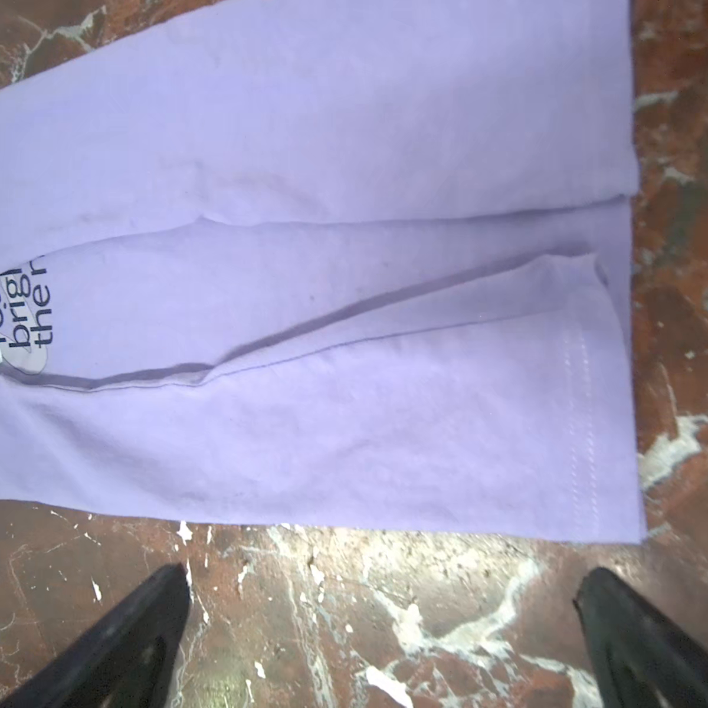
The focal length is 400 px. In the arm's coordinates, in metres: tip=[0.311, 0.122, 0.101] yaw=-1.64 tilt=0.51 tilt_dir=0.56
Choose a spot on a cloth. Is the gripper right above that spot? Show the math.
Cloth: pixel (237, 278)
Where the gripper would land: (436, 465)
Offset right in the picture ≈ -0.099 m
Offset up in the picture ≈ 0.080 m
Picture right, in the arm's axes = (cos(yaw), sin(yaw)) = (cos(-1.64), sin(-1.64)) = (-0.069, -0.998)
Picture up, in the arm's axes = (-sin(yaw), cos(yaw)) = (0.998, -0.069)
Move = offset right × picture right + offset up × picture up = -0.099 × (-0.069, -0.998) + 0.080 × (0.998, -0.069) = (0.087, 0.093) m
Target = tip + move = (0.311, 0.122) + (0.087, 0.093) = (0.398, 0.215) m
Distance to move = √(0.087² + 0.093²) = 0.127 m
Lined up (within 0.02 m)? 0.127 ≥ 0.02, so no
